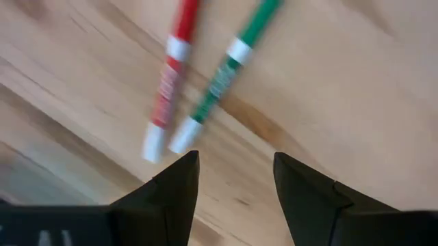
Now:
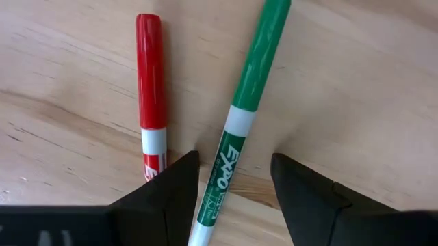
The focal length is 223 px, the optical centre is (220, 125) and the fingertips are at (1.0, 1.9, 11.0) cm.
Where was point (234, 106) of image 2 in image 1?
[239, 40]
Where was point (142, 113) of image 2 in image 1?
[175, 25]
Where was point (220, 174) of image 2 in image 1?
[214, 83]
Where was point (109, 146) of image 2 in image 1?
[141, 46]
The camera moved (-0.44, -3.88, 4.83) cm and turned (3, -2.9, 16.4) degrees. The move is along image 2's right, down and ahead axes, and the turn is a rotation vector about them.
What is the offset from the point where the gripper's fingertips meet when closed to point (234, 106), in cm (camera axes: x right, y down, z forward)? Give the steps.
Same point in image 1: (239, 40)
Lens distortion: small
Corrected for the turn = (239, 40) rotated by (-3, 2.9, -16.4) degrees = (227, 49)
Shift in y = 49 - 106 = -57 px
Pixels from centre = 49 - 125 = -76 px
Depth = (focal length * move down - pixels from centre * move ahead) / shift = (223 * (-3.88) - (-76) * 4.83) / (-57) = (-865.24 - (-367.08)) / (-57) = -498.16 / (-57) = 8.7 cm
Right of the camera = (x - centre x) * depth / focal length = (234 - 220) * 8.7 / 223 = 0.5 cm
Down from the camera = (y - centre y) * depth / focal length = (106 - 125) * 8.7 / 223 = -0.7 cm
Offset = (right, down, depth) - fingertips = (0.5, -0.7, 8.7) - (1.0, 1.9, 11.0) = (-0.5, -2.6, -2.3) cm
Is that point where the fingertips would close? no
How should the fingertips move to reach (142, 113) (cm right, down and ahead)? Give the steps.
Same point in image 1: (175, 25)
Lens distortion: small
Corrected for the turn = (175, 25) rotated by (-3, 2.9, -16.4) degrees = (163, 54)
Shift in y = 54 - 113 = -59 px
Pixels from centre = 54 - 125 = -71 px
Depth = (focal length * move down - pixels from centre * move ahead) / shift = (223 * (-3.88) - (-71) * 4.83) / (-59) = (-865.24 - (-342.93)) / (-59) = -522.31 / (-59) = 8.9 cm
Right of the camera = (x - centre x) * depth / focal length = (142 - 220) * 8.9 / 223 = -3.1 cm
Down from the camera = (y - centre y) * depth / focal length = (113 - 125) * 8.9 / 223 = -0.5 cm
Offset = (right, down, depth) - fingertips = (-3.1, -0.5, 8.9) - (1.0, 1.9, 11.0) = (-4.1, -2.4, -2.1) cm
Is that point where the fingertips would close? no
